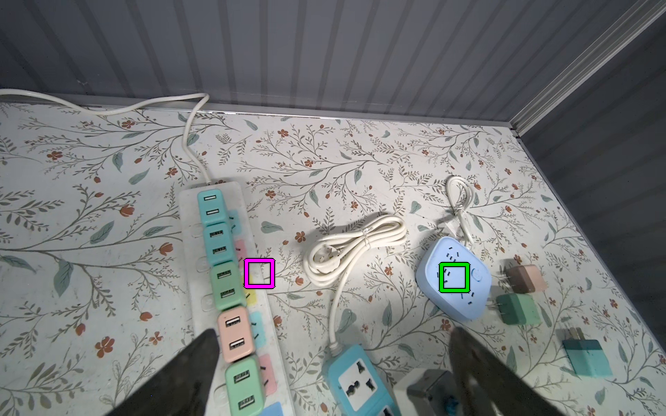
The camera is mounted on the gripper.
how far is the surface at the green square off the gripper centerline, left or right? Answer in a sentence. To line the gripper up with the surface at the green square, it needs to move 18.2 cm right.
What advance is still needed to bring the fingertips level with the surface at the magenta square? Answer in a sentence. The forward distance from the fingertips along the gripper's pointing direction to the surface at the magenta square is 16.0 cm.
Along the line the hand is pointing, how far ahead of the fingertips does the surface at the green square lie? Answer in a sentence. Depth-wise, along the approach, the surface at the green square lies in front of the fingers by 20.2 cm.
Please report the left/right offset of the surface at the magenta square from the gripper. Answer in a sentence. The TCP must translate sideways to align with the surface at the magenta square, by 8.7 cm left.
